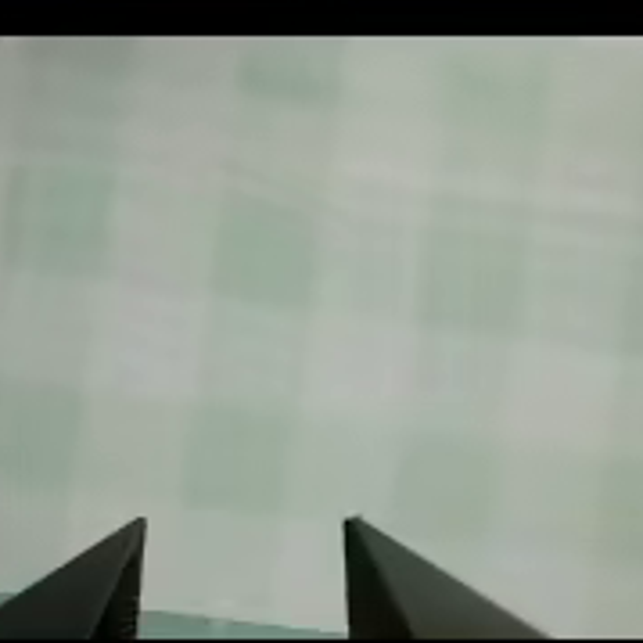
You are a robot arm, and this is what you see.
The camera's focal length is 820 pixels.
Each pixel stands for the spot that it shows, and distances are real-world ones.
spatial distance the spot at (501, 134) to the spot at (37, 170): 18 centimeters
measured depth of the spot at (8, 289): 30 centimeters
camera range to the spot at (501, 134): 34 centimeters
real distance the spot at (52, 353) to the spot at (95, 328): 2 centimeters
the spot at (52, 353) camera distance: 30 centimeters
